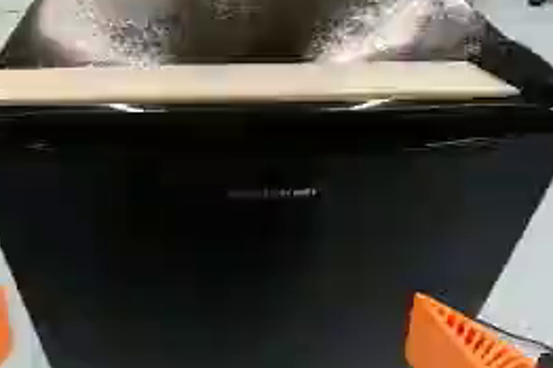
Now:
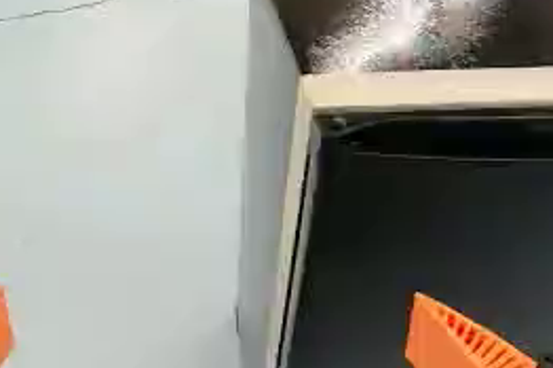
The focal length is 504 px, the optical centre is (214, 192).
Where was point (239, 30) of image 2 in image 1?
hidden
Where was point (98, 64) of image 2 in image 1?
hidden
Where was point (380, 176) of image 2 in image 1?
[28, 168]
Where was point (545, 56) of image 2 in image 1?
[245, 54]
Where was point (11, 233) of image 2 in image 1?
out of view
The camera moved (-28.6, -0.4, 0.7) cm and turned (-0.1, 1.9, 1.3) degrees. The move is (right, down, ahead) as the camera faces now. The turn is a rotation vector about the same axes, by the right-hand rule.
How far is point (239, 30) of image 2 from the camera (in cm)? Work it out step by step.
Same point in image 1: hidden, so can't triangulate
Depth ≈ 246.7 cm
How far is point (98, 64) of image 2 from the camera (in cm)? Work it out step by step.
Same point in image 1: hidden, so can't triangulate
Depth ≈ 218.5 cm
